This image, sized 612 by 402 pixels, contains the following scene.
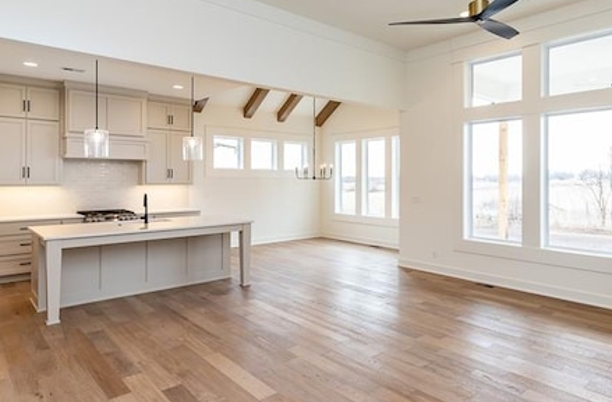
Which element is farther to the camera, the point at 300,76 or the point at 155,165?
the point at 155,165

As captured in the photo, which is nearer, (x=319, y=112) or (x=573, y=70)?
(x=573, y=70)

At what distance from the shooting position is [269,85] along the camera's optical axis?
4640mm

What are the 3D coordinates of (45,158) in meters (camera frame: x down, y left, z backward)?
(-0.66, 3.95, -6.49)

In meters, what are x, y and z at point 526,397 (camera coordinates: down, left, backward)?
(1.28, -1.44, -2.62)

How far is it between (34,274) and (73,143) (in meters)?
2.42

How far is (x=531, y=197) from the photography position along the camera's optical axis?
16.1 ft

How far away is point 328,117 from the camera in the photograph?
9.77 m

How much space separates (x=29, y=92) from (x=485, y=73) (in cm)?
666

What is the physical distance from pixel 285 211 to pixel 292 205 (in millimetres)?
236

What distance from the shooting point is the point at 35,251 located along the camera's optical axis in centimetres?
484

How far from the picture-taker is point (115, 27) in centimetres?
364

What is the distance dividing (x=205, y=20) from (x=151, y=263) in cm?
302

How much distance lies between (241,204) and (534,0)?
21.1 feet

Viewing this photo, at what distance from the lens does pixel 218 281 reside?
580 centimetres

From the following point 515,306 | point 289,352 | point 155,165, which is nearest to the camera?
point 289,352

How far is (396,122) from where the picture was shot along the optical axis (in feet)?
27.1

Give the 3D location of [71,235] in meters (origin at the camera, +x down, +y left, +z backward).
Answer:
(0.34, 2.38, -4.37)

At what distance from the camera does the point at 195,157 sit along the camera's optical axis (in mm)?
5464

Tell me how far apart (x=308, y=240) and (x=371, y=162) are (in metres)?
2.29

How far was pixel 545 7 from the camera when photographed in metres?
4.47

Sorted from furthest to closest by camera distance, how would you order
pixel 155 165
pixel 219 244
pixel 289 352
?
pixel 155 165
pixel 219 244
pixel 289 352

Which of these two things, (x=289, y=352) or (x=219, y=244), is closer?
(x=289, y=352)
